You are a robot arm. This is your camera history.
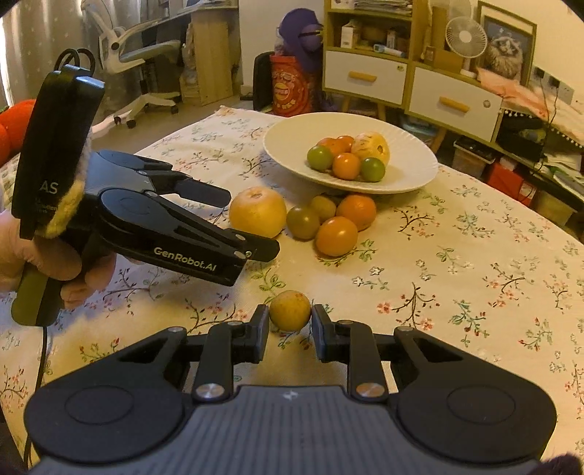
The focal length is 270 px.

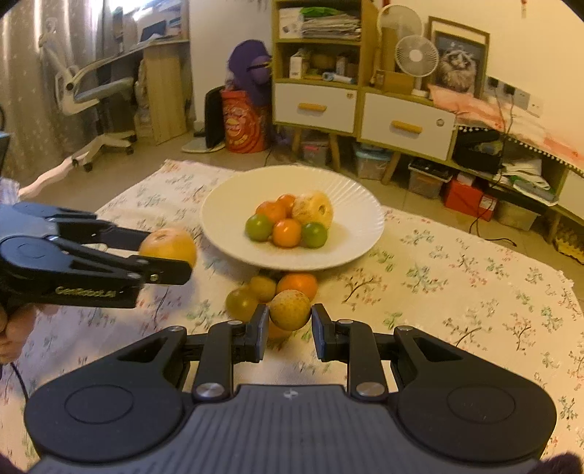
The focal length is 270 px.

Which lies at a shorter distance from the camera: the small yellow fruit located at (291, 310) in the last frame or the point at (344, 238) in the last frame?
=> the small yellow fruit located at (291, 310) in the last frame
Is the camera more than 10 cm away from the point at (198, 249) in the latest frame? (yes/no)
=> yes
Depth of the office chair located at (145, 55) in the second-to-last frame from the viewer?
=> 120.0 cm
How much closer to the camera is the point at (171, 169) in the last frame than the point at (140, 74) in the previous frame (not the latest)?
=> 96.3 cm
